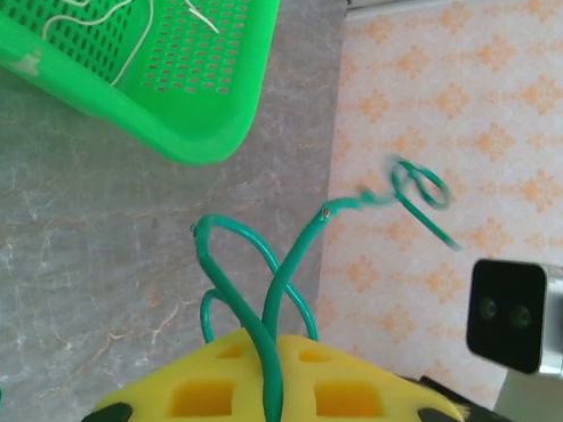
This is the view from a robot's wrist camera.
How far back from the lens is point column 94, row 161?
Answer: 30.4 cm
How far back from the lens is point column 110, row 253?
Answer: 32.1 cm
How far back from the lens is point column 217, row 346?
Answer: 8.5 cm
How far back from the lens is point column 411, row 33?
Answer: 75.4 cm
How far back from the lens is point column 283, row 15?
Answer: 53.2 cm
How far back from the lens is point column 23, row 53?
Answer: 15.5 cm
